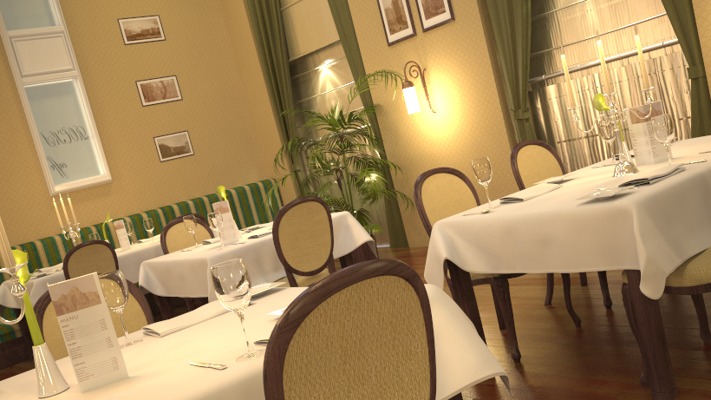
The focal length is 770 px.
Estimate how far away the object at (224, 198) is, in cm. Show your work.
Edges: (220, 184), (237, 237)
Physical span ≈ 37.7 cm
Apparent span = √((237 - 220)² + (237 - 184)²) = 56 px
Distance from the camera = focal length × physical span / apparent span = 770 × 37.7 / 56 = 518.4 cm
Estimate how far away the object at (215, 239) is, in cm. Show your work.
Edges: (202, 244), (246, 238)
Physical span ≈ 31.6 cm
Apparent span = √((246 - 202)² + (244 - 238)²) = 44 px
Distance from the camera = focal length × physical span / apparent span = 770 × 31.6 / 44 = 553.0 cm
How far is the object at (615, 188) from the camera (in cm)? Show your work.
Edges: (598, 189), (637, 188)
Physical span ≈ 15.2 cm
Apparent span = √((637 - 598)² + (189 - 188)²) = 39 px
Distance from the camera = focal length × physical span / apparent span = 770 × 15.2 / 39 = 300.1 cm
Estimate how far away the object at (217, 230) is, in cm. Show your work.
Edges: (211, 213), (223, 246)
Physical span ≈ 22.1 cm
Apparent span = √((223 - 211)² + (246 - 213)²) = 35 px
Distance from the camera = focal length × physical span / apparent span = 770 × 22.1 / 35 = 486.2 cm
